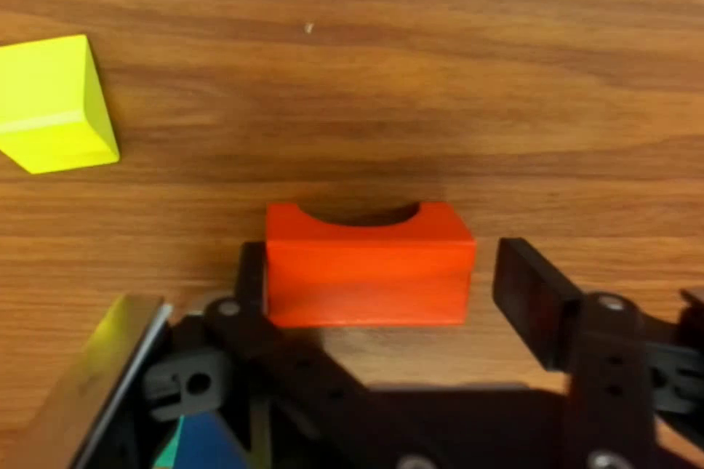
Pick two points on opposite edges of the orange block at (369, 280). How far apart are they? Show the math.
Real span ≈ 3.0 cm
Endpoints: (369, 226), (370, 325)
Span in pixels = √((370 − 369)² + (325 − 226)²) = 99 px
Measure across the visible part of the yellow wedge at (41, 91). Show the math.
Real span ≈ 3.9 cm
Endpoints: (33, 40), (54, 172)
Span in pixels = √((54 − 33)² + (172 − 40)²) = 134 px
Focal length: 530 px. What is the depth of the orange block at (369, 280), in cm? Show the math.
Depth = focal length × real span ÷ span in pixels = 530 × 3.0 ÷ 99 = 16.1 cm
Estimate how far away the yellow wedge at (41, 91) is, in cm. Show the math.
Depth = focal length × real span ÷ span in pixels = 530 × 3.9 ÷ 134 = 15.4 cm
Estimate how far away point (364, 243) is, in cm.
15.1
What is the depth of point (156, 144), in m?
0.17
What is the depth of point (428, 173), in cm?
17.1
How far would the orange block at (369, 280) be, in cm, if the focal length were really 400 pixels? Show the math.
Depth = focal length × real span ÷ span in pixels = 400 × 3.0 ÷ 99 = 12.1 cm
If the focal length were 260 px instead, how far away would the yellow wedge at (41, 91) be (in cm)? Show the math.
Depth = focal length × real span ÷ span in pixels = 260 × 3.9 ÷ 134 = 7.6 cm
